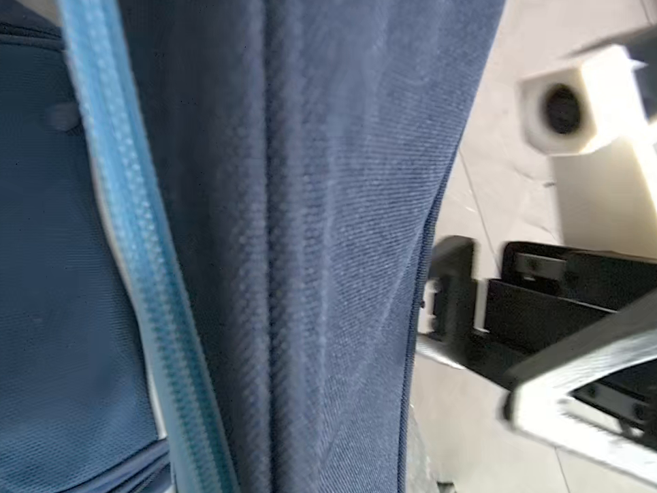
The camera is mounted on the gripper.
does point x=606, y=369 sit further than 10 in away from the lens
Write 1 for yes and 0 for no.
0

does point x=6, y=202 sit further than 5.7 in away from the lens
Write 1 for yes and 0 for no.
1

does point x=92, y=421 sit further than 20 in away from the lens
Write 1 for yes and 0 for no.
0

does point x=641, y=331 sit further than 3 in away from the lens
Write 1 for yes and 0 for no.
1

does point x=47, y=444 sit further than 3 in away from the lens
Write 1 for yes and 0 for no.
1

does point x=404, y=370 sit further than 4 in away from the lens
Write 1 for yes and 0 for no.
1

